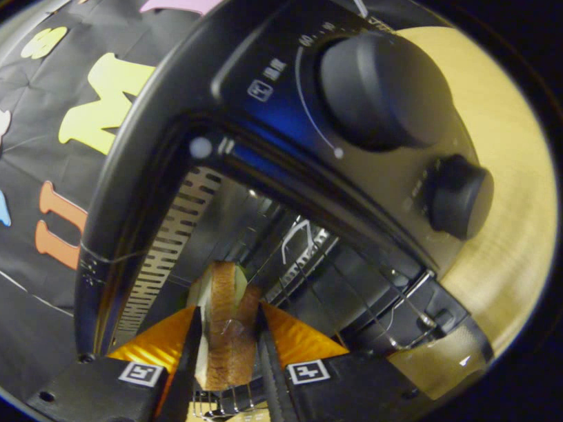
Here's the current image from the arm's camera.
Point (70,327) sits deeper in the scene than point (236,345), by 0.340 metres.
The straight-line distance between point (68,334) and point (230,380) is 0.967 metres.
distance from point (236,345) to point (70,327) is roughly 0.965 metres
